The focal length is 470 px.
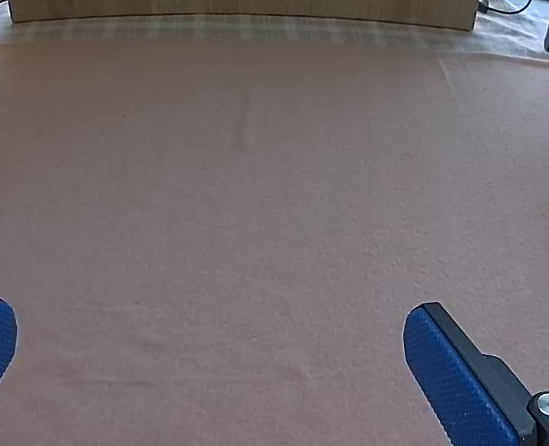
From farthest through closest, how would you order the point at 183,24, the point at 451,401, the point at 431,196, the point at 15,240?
the point at 183,24 > the point at 431,196 > the point at 15,240 > the point at 451,401

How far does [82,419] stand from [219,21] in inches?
15.99

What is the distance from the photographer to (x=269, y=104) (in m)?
0.396

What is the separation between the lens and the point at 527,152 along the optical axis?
38.9cm

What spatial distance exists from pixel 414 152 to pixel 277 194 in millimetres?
124

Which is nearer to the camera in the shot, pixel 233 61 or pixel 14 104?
pixel 14 104

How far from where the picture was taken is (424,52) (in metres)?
0.465

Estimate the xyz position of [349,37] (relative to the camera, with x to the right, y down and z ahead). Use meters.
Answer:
(0.083, -0.192, 0.467)

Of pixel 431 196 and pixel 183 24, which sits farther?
pixel 183 24

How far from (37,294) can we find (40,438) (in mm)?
96

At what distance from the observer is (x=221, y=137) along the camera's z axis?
1.208 feet

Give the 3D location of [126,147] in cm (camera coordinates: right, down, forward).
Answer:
(-11.6, -5.8, 35.4)

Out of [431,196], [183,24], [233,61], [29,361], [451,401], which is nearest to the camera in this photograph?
[451,401]

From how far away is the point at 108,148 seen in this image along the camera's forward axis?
0.352 metres

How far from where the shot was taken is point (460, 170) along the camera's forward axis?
36.9 cm

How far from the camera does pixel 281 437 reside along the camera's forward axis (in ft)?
0.799

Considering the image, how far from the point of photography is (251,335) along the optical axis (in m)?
0.277

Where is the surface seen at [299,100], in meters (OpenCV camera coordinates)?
(0.023, -0.105, 0.401)

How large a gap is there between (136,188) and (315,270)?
141 mm

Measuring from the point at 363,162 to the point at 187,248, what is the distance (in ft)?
0.502

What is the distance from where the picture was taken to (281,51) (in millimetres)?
444

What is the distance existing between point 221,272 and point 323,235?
7.5 centimetres

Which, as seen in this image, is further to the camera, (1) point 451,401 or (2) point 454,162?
(2) point 454,162
